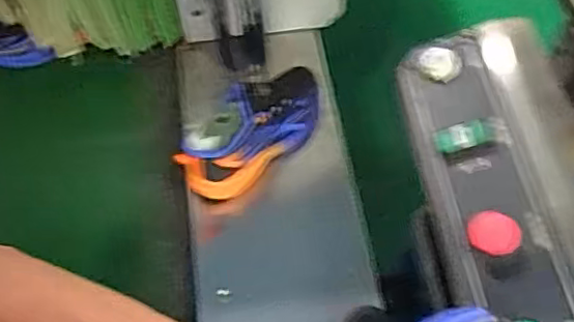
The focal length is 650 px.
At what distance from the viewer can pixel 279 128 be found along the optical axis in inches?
37.13

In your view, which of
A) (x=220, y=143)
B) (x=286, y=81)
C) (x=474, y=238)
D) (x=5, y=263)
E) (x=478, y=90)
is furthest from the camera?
(x=286, y=81)

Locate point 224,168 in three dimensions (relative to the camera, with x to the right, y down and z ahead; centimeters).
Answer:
(-8.7, 1.0, 90.0)

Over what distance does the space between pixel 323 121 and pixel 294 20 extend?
181mm

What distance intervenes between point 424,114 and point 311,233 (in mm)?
498

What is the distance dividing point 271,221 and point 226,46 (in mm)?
326

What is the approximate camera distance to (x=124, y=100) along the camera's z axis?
1088 millimetres

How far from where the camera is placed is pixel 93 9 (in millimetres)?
1051

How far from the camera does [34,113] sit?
1082 millimetres

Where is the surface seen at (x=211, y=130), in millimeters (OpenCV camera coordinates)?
(-101, -40, 876)

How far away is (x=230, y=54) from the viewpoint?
3.702 ft

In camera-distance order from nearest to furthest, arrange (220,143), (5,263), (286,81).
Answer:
(5,263) → (220,143) → (286,81)

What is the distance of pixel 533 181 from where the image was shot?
631mm

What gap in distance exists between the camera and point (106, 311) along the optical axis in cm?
37.9

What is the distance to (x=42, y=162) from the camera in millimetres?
1069

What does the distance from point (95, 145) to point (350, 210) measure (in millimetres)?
445

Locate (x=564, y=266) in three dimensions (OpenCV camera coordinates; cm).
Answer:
(25.1, 9.6, 57.9)

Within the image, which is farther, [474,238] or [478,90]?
[478,90]

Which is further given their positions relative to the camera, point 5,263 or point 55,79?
point 55,79

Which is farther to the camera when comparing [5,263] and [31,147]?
[31,147]

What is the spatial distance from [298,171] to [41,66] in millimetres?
468

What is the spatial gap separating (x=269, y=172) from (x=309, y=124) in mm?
96

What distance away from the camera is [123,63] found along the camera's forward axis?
3.613 feet
